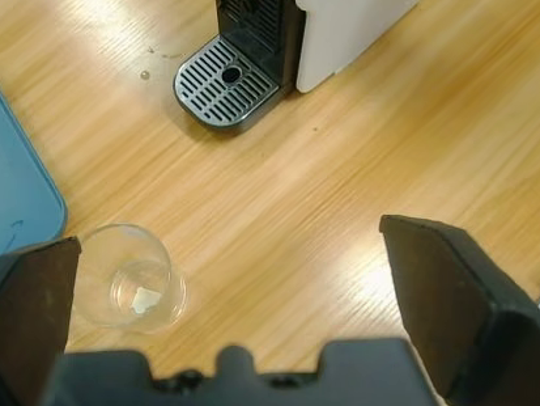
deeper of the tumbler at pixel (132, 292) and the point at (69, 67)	the point at (69, 67)
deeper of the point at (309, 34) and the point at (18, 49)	the point at (18, 49)
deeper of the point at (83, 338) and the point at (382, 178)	the point at (382, 178)
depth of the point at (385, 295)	13.1 inches
